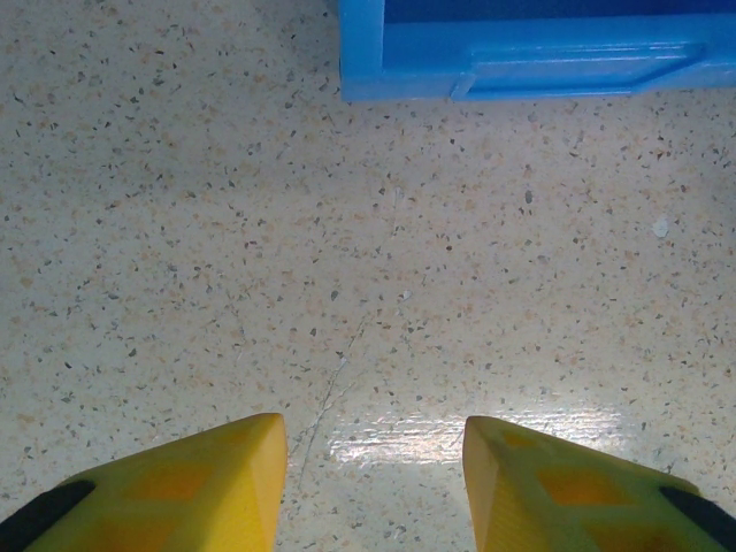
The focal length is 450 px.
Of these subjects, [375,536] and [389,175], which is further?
[375,536]

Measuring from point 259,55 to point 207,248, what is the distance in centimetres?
8.2

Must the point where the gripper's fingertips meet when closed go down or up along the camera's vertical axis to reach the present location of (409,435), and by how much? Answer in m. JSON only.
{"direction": "down", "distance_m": 0.040}

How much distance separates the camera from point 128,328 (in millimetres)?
193

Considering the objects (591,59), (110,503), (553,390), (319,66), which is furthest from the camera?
(553,390)

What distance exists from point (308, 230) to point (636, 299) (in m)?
0.152

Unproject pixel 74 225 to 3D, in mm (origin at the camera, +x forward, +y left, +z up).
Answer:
(186, 123, 21)

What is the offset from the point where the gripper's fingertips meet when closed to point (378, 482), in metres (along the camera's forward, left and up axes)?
(0.116, -0.004, -0.063)

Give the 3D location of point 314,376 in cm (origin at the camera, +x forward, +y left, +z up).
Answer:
(20.1, 2.4, -4.5)

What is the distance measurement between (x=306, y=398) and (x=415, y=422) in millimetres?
51

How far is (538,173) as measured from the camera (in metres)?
0.194

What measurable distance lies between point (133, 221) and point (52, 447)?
109 millimetres

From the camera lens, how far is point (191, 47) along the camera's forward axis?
0.179 meters

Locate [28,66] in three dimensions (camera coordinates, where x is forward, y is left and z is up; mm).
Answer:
(177, 135, 83)

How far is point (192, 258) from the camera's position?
19.1cm

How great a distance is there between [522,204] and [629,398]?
107 mm

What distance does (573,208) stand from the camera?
0.646 feet

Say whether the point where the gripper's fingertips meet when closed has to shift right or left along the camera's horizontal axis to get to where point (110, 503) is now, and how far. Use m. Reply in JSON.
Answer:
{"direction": "left", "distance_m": 0.035}

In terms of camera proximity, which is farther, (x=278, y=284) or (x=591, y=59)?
(x=278, y=284)

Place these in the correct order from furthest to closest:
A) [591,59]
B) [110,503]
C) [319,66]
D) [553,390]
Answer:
[553,390], [319,66], [591,59], [110,503]

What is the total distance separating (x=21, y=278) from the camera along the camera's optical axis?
0.615 ft

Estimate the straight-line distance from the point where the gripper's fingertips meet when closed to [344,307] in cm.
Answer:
10.7

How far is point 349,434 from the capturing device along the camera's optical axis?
0.672ft

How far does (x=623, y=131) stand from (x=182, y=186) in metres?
0.191

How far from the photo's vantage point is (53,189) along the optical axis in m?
0.183

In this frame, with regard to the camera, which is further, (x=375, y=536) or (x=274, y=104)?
(x=375, y=536)

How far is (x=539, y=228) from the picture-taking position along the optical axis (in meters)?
0.197
